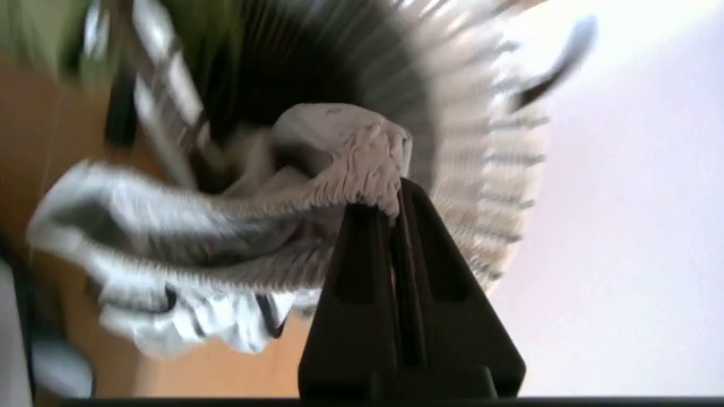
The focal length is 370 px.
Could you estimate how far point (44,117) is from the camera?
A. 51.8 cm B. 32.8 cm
A
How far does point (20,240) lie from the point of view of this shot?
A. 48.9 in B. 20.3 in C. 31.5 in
B
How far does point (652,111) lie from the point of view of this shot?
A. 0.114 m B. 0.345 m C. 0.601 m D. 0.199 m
C
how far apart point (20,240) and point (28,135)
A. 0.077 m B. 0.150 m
B
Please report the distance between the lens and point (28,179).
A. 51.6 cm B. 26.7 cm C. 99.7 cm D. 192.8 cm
A
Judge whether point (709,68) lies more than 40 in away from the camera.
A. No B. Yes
A
